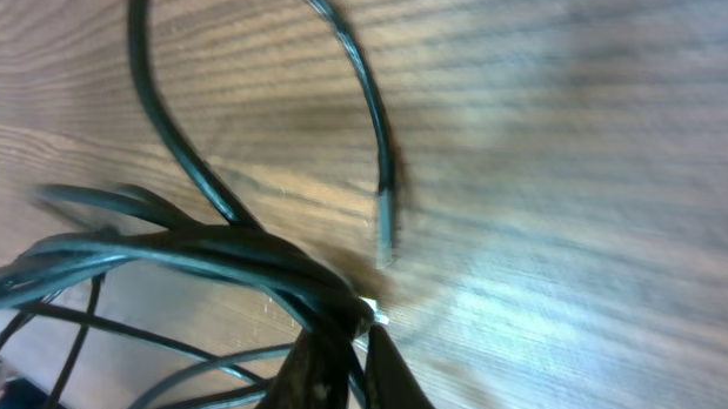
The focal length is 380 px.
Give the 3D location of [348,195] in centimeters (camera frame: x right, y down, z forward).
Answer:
(-0.7, -0.4, 16.9)

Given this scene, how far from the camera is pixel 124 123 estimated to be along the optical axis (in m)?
0.225

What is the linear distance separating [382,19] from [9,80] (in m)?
0.293

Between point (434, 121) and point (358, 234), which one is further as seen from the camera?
point (358, 234)

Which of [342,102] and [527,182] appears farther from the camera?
[342,102]

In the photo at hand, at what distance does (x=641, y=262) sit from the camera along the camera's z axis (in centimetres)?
12.5

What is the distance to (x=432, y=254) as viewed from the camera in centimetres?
16.1

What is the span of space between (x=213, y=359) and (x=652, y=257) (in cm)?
27.2

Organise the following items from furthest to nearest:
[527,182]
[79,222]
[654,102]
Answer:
[79,222] > [527,182] > [654,102]

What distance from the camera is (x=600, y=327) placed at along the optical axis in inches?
5.49

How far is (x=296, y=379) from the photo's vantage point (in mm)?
65

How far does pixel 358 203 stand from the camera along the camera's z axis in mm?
169

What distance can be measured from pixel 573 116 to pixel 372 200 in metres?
0.081

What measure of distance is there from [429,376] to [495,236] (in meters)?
0.085

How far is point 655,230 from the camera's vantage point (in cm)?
12.0

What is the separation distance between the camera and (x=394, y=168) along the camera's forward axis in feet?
0.505

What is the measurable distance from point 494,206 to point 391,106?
0.176 feet

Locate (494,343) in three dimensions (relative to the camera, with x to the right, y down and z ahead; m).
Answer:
(0.056, 0.060, 0.163)

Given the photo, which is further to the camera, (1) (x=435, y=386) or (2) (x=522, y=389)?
(1) (x=435, y=386)

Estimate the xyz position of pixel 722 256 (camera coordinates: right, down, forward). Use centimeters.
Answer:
(10.8, 1.6, 11.5)

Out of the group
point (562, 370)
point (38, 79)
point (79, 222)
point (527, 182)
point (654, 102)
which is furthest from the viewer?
point (79, 222)

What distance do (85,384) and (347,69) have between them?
0.504 metres

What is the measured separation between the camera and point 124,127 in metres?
0.226
